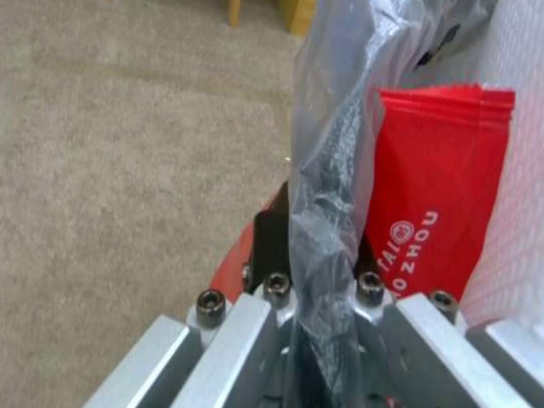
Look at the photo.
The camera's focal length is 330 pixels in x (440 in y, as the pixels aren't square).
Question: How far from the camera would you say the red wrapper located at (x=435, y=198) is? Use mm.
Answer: 123

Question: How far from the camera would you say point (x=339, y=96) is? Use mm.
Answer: 108

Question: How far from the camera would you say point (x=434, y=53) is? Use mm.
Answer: 146

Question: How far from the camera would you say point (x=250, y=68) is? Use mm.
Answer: 870

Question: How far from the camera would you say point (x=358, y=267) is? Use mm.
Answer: 102

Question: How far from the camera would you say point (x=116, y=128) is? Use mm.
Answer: 638

